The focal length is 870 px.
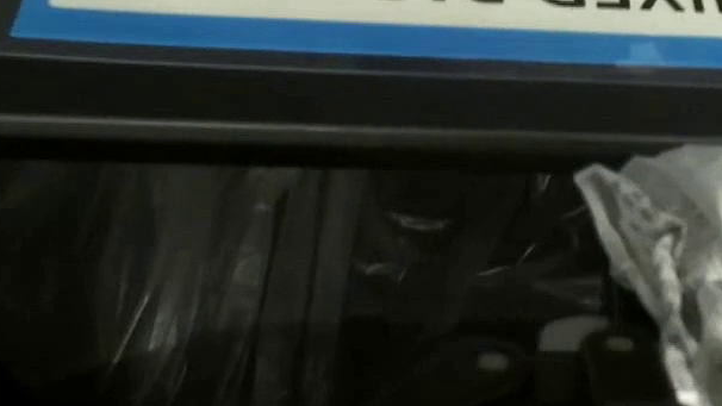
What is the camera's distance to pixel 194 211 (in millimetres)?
548

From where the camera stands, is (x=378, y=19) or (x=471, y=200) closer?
(x=378, y=19)

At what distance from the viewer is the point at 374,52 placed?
0.774ft

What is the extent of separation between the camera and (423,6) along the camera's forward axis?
244mm

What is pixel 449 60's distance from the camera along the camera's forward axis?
9.23 inches

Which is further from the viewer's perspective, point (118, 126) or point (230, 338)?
point (230, 338)

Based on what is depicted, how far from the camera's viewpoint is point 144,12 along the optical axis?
24.3 centimetres

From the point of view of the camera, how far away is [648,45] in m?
0.236

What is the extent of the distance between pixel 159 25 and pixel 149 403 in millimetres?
332

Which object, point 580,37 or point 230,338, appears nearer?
point 580,37

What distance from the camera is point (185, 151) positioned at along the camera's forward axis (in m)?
0.233

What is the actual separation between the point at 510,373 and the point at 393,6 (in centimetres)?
14.9

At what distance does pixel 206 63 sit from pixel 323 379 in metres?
0.384

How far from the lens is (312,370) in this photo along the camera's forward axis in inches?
23.13

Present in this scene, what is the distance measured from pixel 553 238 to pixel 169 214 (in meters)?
0.263

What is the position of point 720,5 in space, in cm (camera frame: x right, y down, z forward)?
(10.5, -5.8, 24.4)

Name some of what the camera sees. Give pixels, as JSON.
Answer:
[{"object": "clear liner", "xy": [211, 287]}]

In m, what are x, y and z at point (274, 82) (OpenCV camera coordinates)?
(-0.022, -0.031, 0.232)
